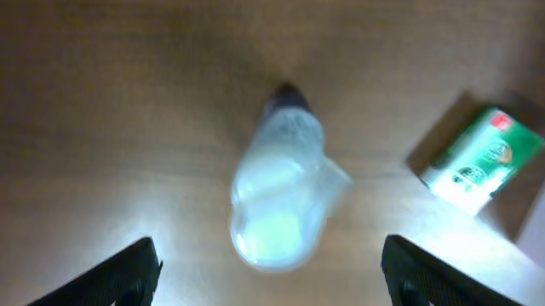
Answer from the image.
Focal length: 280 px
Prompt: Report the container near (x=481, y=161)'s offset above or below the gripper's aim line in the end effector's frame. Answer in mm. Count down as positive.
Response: 40

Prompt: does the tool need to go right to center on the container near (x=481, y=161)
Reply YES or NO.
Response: YES

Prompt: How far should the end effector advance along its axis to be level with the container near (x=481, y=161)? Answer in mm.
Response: 142

